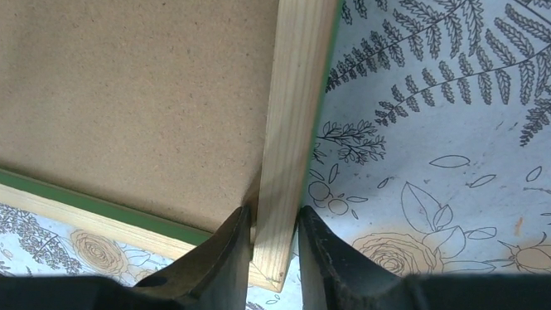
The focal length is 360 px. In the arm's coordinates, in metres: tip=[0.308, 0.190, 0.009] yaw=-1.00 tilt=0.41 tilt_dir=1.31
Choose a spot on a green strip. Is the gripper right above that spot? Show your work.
Green strip: at (178, 231)
Spot straight below the gripper: (274, 213)
Gap right in the image: about -0.042 m
Gap up in the image: about -0.014 m
Image right, in the arm's axes = (cos(yaw), sin(yaw)) = (cos(-1.00), sin(-1.00)) = (0.540, -0.841)
Image up, in the arm's axes = (-sin(yaw), cos(yaw)) = (0.841, 0.540)
Move = gap right * image right + gap up * image up = -0.042 * (0.540, -0.841) + (-0.014) * (0.841, 0.540) = (-0.034, 0.028) m
Target = tip + move = (0.308, 0.190) + (-0.034, 0.028) = (0.274, 0.218) m
Distance to move = sqrt((-0.034)^2 + 0.028^2) = 0.044 m
Lined up (within 0.02 m)? 0.044 >= 0.02, so no
